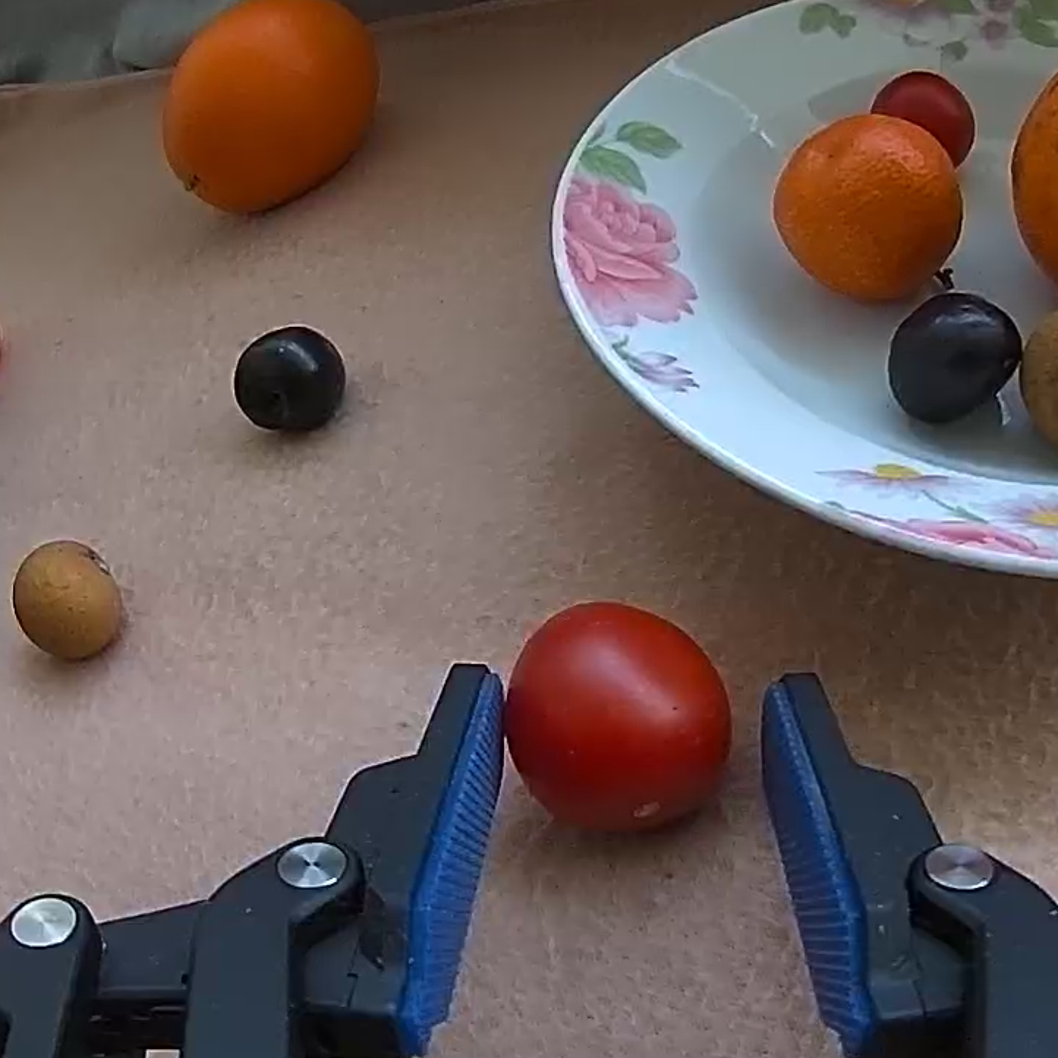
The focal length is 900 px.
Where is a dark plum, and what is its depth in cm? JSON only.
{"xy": [289, 377], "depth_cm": 18.4}
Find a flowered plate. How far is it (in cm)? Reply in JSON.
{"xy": [707, 364], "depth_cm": 14.9}
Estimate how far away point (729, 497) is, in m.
0.16
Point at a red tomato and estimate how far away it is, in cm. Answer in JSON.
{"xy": [617, 717], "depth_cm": 11.2}
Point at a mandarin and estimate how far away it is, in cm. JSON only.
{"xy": [866, 202], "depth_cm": 15.5}
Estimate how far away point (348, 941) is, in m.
0.07
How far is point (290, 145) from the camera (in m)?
0.24
